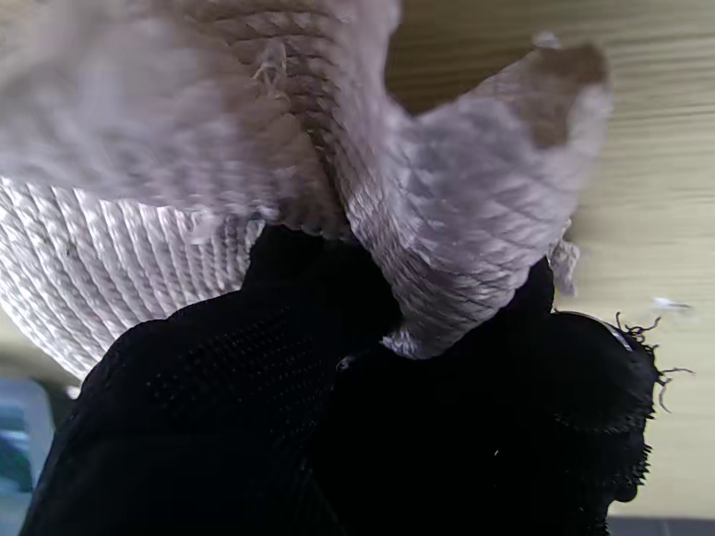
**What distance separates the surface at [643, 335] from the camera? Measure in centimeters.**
15.5

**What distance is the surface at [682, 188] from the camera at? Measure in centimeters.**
10.4

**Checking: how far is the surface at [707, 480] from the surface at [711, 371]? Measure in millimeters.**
236

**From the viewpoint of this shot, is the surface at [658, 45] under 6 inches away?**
yes

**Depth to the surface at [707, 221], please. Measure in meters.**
0.113

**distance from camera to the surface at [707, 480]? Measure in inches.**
13.4

